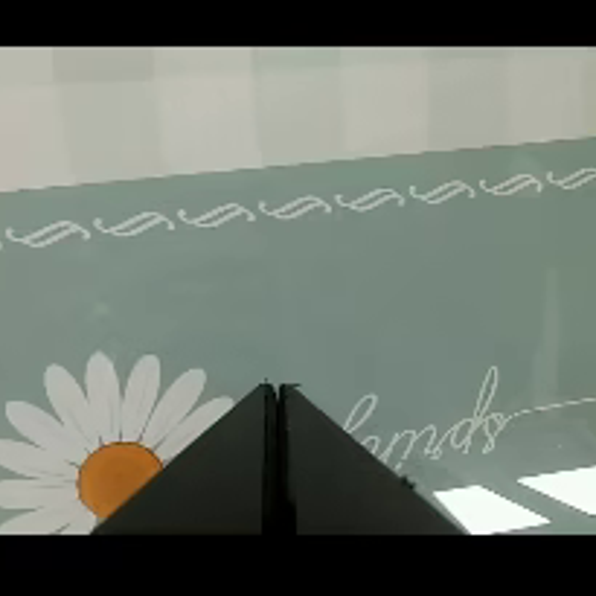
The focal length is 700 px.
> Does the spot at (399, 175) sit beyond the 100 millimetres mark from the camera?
yes
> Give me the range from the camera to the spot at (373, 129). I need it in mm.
about 311 millimetres
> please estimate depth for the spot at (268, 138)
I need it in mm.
about 300 millimetres
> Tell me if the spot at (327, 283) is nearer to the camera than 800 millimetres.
yes
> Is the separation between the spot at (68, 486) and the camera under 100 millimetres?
no
